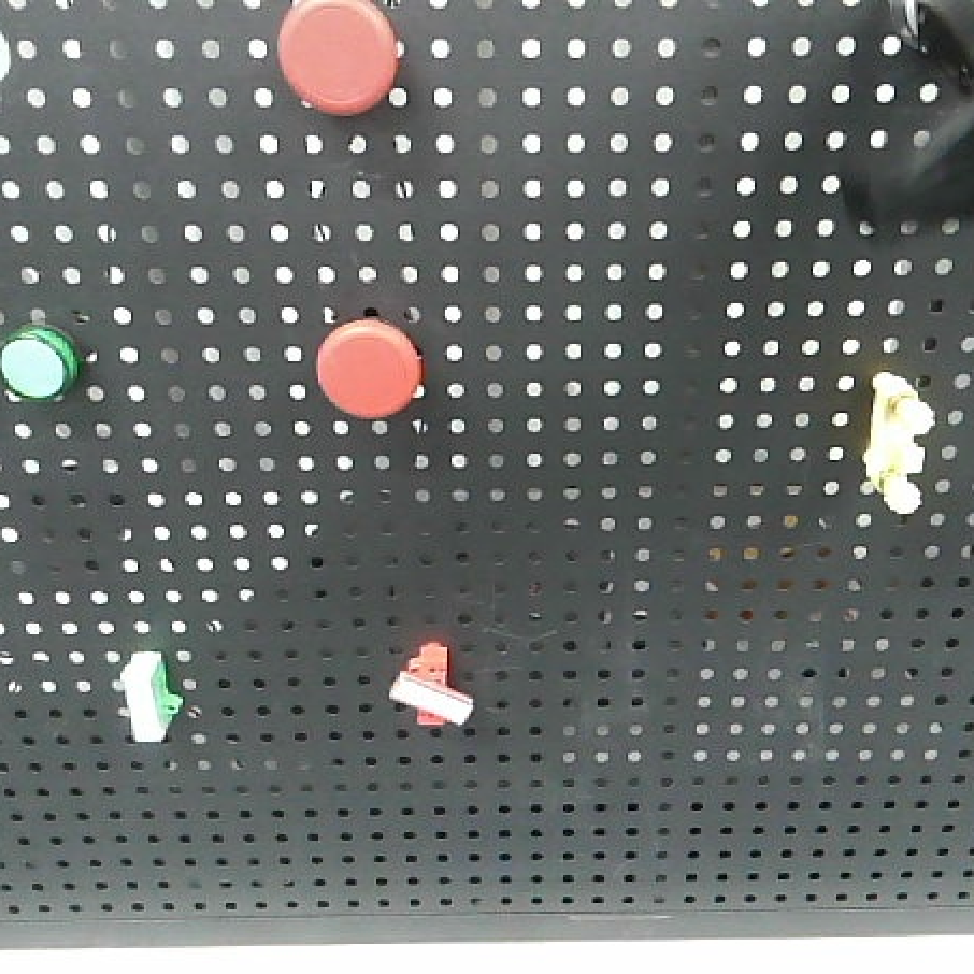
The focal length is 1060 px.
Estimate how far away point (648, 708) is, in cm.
49.8
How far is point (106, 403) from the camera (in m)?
0.426
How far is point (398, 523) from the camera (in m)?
0.452
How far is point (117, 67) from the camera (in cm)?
37.0
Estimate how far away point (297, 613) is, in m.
0.469
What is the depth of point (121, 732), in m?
0.500
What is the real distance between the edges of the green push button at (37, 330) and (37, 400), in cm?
2.7
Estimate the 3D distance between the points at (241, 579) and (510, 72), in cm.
23.6
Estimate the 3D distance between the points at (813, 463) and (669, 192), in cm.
12.9
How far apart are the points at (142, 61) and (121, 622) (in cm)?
23.5
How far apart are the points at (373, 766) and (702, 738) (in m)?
0.158
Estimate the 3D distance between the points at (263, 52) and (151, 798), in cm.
34.9
